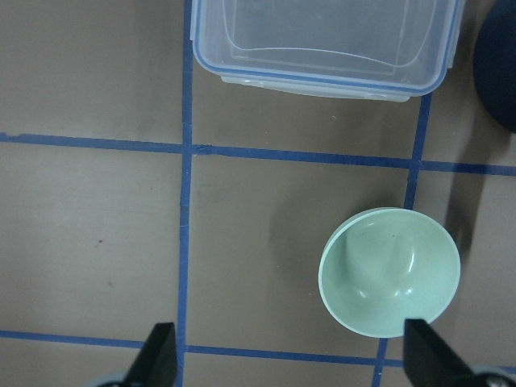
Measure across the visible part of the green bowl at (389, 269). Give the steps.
Real size: about 13.3 cm
Edge pixels: (318, 272), (459, 272)
Size in pixels = 459 - 318 = 141 px
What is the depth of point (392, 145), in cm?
38.3
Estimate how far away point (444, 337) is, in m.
0.436
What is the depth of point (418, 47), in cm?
28.8
